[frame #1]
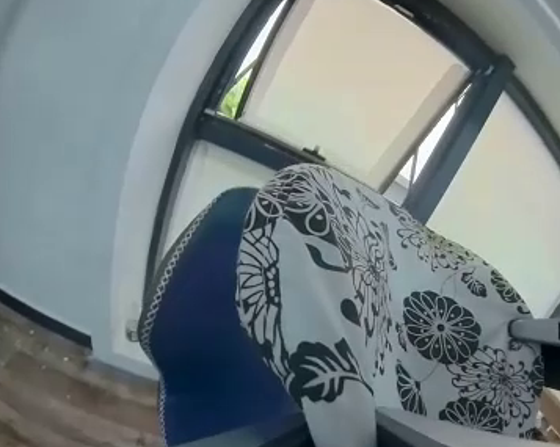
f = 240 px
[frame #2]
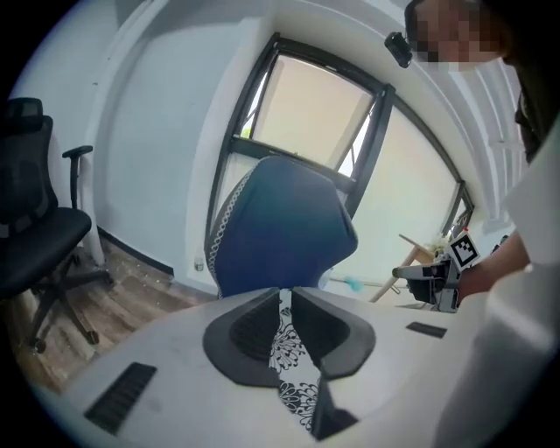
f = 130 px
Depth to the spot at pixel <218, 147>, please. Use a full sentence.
From the viewpoint of this photo, the spot at pixel <218, 147> is 61.5 centimetres away.
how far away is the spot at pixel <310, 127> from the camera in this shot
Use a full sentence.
The spot at pixel <310, 127> is at a depth of 84.7 centimetres.
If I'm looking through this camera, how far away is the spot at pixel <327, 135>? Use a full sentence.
Along the camera's viewing axis, the spot at pixel <327, 135> is 86.9 centimetres out.
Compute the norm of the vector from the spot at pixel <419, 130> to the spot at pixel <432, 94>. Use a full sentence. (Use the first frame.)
The actual distance between the spot at pixel <419, 130> and the spot at pixel <432, 94> is close to 17.2 centimetres.
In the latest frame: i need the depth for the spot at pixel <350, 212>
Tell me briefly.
The spot at pixel <350, 212> sits 84.6 centimetres from the camera.
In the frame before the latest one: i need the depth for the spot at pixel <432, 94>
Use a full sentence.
The spot at pixel <432, 94> has a depth from the camera of 90.4 centimetres.
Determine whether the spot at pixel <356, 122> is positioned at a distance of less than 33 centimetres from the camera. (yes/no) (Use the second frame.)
No.
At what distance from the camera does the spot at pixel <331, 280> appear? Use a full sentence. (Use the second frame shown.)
In camera coordinates, the spot at pixel <331, 280> has a depth of 110.4 centimetres.
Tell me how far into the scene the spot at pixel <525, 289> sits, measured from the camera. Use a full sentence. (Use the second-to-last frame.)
Measured from the camera, the spot at pixel <525, 289> is 95.0 centimetres away.
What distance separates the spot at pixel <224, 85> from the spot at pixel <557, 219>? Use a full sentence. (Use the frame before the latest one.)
The segment joining the spot at pixel <224, 85> and the spot at pixel <557, 219> has a length of 177.3 centimetres.
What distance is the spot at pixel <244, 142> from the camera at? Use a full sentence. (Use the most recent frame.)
The distance between the lens and the spot at pixel <244, 142> is 68.1 centimetres.
